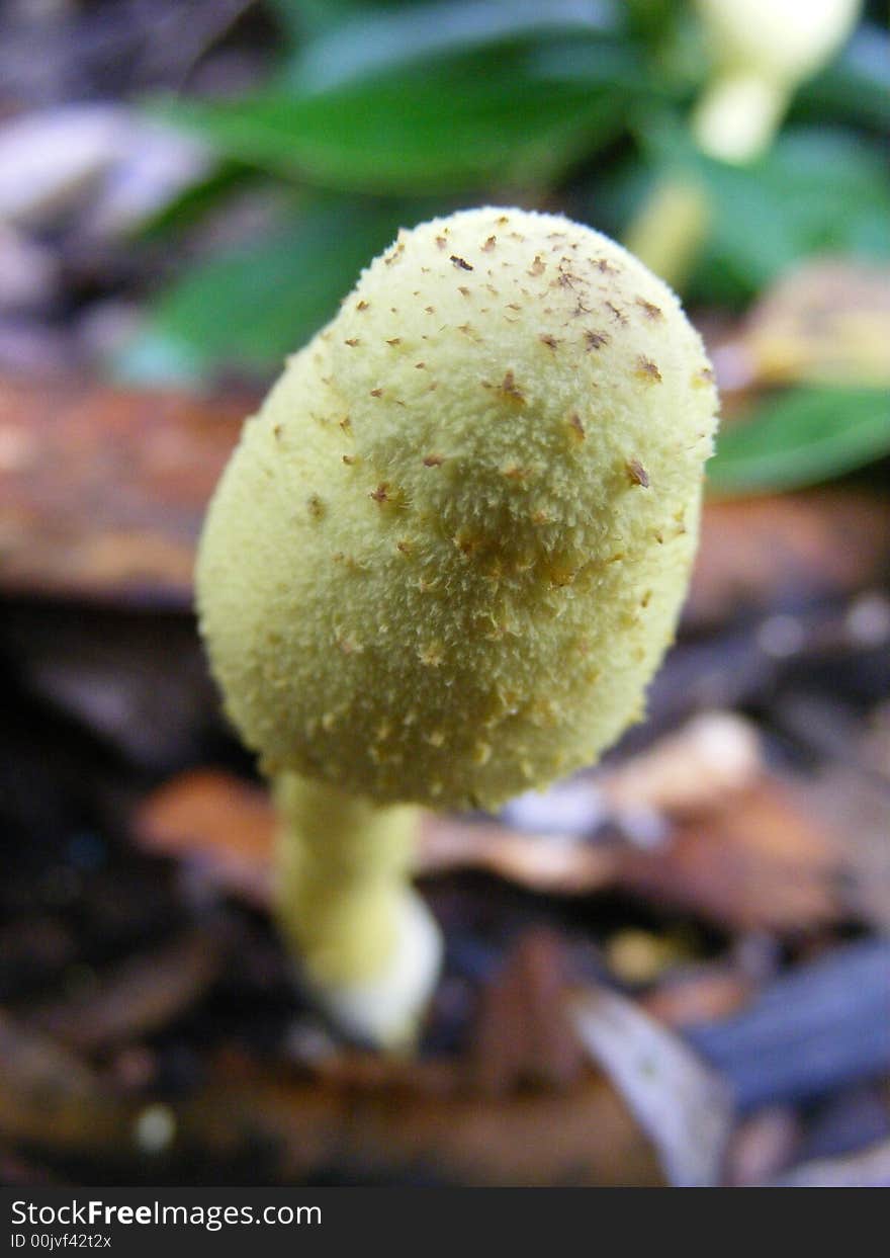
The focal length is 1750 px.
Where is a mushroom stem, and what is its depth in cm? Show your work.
Pixel: (355, 909)
Edges: (317, 782), (397, 1046)
Span in the image = sqrt((397 - 317)^2 + (1046 - 782)^2) = 276 px
Real span: about 1.9 cm
Depth = focal length * real span / span in the image = 1750 * 1.9 / 276 = 12.0 cm
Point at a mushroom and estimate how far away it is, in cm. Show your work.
Pixel: (449, 566)
Edges: (310, 982), (562, 221)
Span in the image = sqrt((562 - 310)^2 + (982 - 221)^2) = 802 px
Real span: about 4.1 cm
Depth = focal length * real span / span in the image = 1750 * 4.1 / 802 = 8.9 cm
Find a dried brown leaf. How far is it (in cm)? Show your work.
Pixel: (212, 829)
Edges: (150, 793), (269, 862)
Span in the image = sqrt((269 - 150)^2 + (862 - 793)^2) = 138 px
Real span: about 1.0 cm
Depth = focal length * real span / span in the image = 1750 * 1.0 / 138 = 12.7 cm
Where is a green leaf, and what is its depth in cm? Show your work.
Pixel: (420, 129)
Edges: (167, 117), (620, 117)
Span in the image = 620 - 167 = 453 px
Real span: about 4.4 cm
Depth = focal length * real span / span in the image = 1750 * 4.4 / 453 = 17.0 cm
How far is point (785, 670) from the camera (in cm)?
15.3
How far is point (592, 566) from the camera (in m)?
0.088
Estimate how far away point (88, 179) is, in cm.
20.5
